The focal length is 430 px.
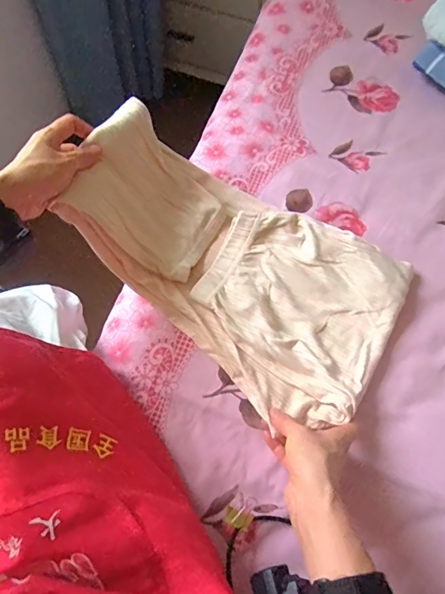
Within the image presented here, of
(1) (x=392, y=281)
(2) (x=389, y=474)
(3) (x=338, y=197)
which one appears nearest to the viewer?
(2) (x=389, y=474)

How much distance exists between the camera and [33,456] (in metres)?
0.39

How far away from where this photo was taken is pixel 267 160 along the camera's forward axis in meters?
0.67

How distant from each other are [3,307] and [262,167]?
1.370 ft

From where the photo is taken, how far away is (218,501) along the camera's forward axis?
1.648 ft

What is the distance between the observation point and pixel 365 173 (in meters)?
0.67

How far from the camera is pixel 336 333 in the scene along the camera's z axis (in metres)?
0.56

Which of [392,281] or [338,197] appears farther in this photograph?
[338,197]

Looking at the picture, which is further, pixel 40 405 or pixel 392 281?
pixel 392 281

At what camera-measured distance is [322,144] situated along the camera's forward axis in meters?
0.69

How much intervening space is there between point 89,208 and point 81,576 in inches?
14.19

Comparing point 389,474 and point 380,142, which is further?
point 380,142

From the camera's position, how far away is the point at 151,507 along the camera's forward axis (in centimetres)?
39.2

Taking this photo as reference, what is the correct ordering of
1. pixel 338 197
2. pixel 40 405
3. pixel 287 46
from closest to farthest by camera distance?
pixel 40 405, pixel 338 197, pixel 287 46

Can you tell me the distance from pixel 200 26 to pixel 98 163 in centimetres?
89.4

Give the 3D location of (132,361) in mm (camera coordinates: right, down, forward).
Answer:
(-117, 84, 558)

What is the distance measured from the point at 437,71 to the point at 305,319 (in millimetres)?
489

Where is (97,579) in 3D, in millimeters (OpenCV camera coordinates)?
(-103, 232, 352)

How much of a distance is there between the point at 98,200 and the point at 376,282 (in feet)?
1.22

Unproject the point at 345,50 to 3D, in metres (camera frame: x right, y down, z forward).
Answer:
(0.217, -0.434, 0.756)

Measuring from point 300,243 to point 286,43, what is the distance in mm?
402

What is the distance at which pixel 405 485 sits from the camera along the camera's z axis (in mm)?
505

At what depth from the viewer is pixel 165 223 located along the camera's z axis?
57.1 centimetres
